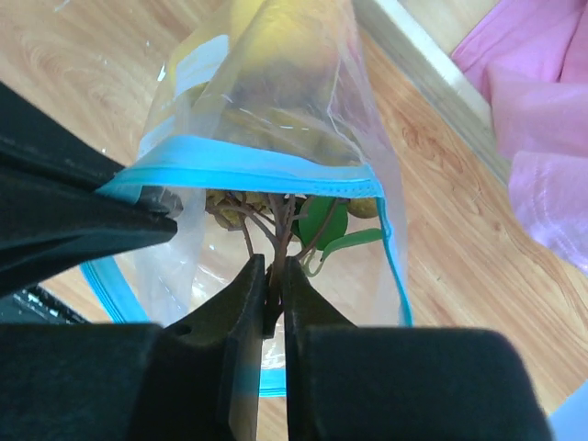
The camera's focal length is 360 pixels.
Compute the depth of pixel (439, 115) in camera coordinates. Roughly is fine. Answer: Roughly 36 cm
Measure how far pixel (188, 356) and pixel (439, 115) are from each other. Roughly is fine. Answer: Roughly 39 cm
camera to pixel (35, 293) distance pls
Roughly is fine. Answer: Roughly 34 cm
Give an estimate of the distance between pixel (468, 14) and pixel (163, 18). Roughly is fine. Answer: Roughly 29 cm
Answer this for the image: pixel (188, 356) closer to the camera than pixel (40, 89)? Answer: Yes
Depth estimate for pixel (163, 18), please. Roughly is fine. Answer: Roughly 31 cm
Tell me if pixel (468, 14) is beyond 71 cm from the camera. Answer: No
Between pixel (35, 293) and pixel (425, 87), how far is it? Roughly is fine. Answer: Roughly 42 cm
